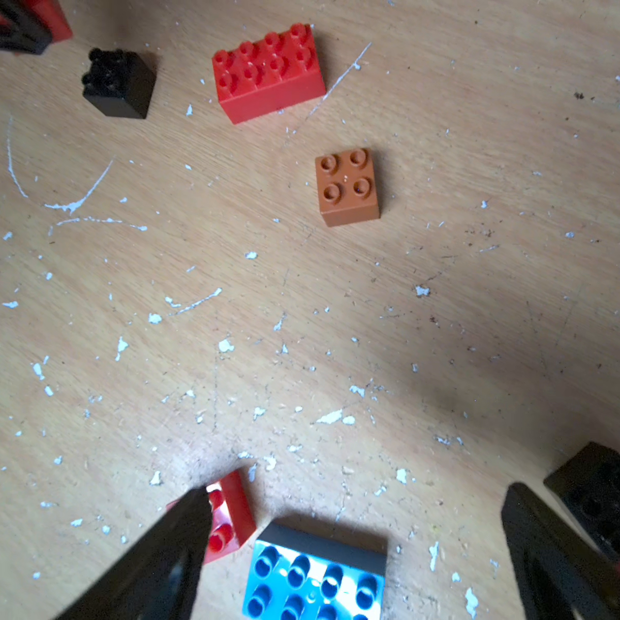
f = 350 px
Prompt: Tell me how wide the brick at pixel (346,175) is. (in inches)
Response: 1.2 inches.

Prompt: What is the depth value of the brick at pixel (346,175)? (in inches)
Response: 7.4 inches.

